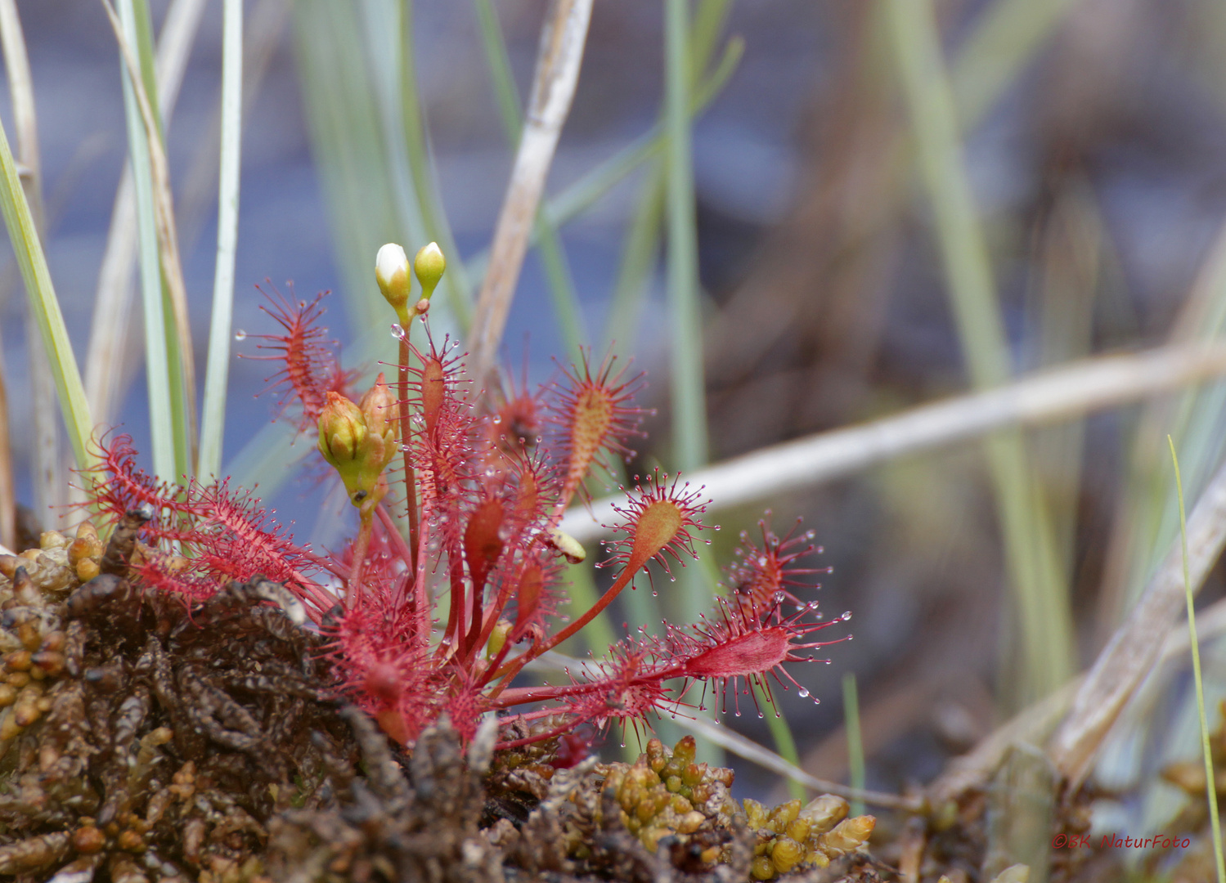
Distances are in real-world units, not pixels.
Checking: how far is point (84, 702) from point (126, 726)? They're about 3mm apart.
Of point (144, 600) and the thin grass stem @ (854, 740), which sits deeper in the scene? The thin grass stem @ (854, 740) is the farther one.
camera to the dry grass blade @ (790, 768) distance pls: The dry grass blade @ (790, 768) sits about 86mm away.
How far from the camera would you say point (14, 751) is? Point (14, 751) sits about 65mm away.
